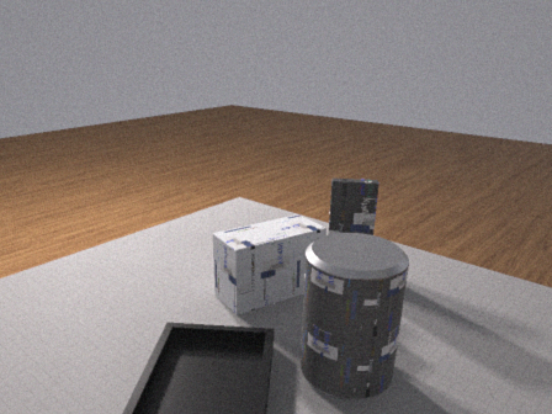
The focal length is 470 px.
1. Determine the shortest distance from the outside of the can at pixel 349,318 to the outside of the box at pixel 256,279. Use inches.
3.2in
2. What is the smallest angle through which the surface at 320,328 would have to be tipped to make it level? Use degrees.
90 deg
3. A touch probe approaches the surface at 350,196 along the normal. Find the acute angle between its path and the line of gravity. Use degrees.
90 deg
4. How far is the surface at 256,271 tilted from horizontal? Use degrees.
90 deg
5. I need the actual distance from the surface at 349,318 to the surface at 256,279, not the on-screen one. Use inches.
5.9in
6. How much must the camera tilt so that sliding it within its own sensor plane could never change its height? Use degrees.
71 deg
